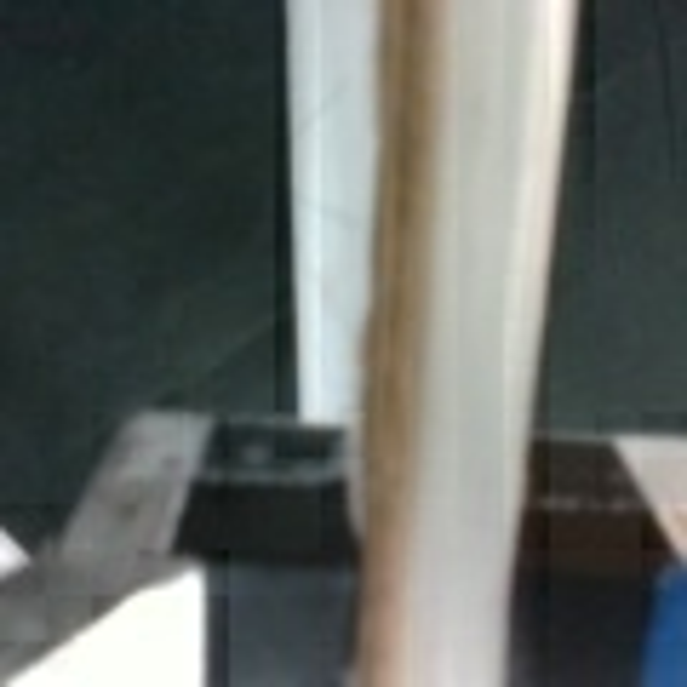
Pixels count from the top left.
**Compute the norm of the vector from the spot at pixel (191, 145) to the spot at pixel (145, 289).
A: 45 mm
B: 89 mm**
B: 89 mm

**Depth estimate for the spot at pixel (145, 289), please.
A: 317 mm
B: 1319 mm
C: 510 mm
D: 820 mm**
C: 510 mm

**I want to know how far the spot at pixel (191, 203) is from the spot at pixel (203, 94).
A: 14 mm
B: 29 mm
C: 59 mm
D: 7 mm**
C: 59 mm

